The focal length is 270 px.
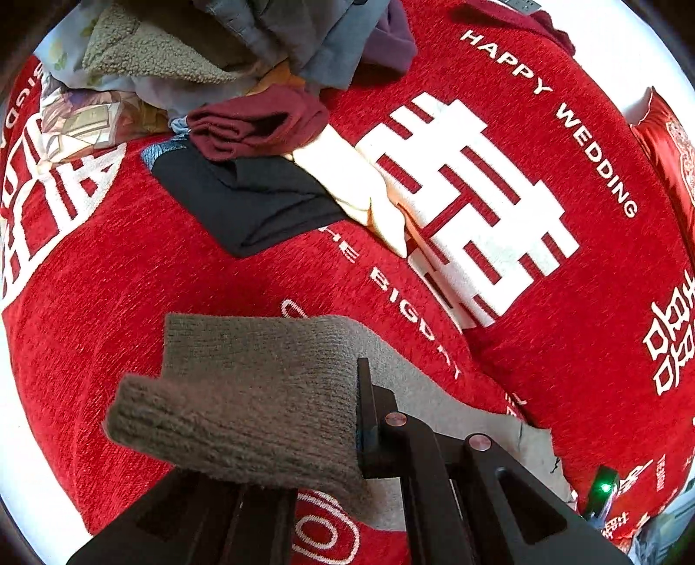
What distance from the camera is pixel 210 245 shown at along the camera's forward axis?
0.180 metres

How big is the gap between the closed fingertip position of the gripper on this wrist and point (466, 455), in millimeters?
77

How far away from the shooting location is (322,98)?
338 millimetres

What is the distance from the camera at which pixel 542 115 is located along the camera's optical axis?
26.1 centimetres

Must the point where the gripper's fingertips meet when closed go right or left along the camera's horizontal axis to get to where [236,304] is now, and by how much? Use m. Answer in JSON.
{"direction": "left", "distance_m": 0.077}

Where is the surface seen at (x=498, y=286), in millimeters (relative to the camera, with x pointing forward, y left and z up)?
(347, -220, 12)

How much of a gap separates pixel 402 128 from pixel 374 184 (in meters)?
0.103

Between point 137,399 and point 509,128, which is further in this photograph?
point 509,128

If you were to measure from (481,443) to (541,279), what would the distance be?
372mm

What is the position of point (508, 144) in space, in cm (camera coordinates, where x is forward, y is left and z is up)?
(29.6, -24.0, 22.4)

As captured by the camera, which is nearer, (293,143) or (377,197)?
(293,143)

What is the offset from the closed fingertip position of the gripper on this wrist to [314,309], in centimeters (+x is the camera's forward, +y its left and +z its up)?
(8.4, 2.7, 2.3)

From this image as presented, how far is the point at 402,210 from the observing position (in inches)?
14.10

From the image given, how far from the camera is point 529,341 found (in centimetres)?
35.0

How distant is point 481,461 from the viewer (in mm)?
57

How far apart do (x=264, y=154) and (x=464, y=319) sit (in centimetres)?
36.8

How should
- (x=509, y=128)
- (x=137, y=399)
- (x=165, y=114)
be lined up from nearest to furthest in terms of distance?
(x=137, y=399) → (x=165, y=114) → (x=509, y=128)

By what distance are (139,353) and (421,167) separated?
37.8 centimetres

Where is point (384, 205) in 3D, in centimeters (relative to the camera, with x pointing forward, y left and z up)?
(34.5, -4.9, 12.1)

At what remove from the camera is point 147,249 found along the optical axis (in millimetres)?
145

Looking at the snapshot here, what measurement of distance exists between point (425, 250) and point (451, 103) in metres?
0.240

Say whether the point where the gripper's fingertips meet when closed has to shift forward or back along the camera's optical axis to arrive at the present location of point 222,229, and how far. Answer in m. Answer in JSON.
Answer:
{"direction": "forward", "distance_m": 0.056}

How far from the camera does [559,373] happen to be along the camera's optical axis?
1.075 feet

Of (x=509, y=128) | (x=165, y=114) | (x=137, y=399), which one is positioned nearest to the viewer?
(x=137, y=399)

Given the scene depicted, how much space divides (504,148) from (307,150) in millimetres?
285

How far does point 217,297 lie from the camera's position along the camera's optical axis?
0.540 feet
